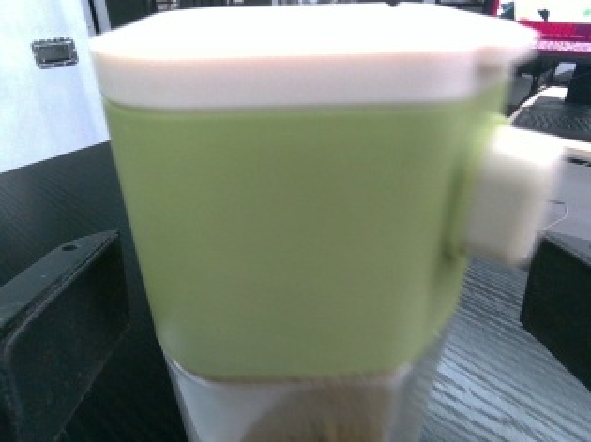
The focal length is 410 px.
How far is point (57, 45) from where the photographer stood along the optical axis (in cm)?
162.6

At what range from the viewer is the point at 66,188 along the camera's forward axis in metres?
0.29

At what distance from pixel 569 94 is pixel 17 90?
1954 millimetres

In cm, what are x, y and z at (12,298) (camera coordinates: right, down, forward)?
(-4.5, 1.2, 6.3)

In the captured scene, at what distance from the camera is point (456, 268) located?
69 mm

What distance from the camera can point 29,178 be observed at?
0.31 meters

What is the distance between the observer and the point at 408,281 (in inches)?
2.40

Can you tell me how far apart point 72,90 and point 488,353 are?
1.96 metres

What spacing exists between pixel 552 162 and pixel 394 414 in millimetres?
53

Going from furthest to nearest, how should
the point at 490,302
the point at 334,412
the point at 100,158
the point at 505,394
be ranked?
the point at 100,158 → the point at 490,302 → the point at 505,394 → the point at 334,412

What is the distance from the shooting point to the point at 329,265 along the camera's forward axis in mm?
49

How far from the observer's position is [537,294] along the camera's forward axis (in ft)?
0.29

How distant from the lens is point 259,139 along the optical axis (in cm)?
4.3

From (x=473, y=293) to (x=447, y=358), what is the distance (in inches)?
1.74

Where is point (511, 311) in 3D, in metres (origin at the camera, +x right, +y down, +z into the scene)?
(0.095, 0.040, 0.181)

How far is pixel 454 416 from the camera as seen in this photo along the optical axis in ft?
0.46

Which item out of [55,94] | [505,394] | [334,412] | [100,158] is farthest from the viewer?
[55,94]

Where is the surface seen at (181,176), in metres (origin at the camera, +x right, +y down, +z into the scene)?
(-0.013, -0.005, 0.047)

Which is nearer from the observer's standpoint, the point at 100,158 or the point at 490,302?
the point at 490,302

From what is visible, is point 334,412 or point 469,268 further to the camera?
point 469,268

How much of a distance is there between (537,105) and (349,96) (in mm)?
1412

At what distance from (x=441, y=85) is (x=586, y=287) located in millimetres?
55

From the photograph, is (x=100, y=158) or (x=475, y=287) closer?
(x=475, y=287)
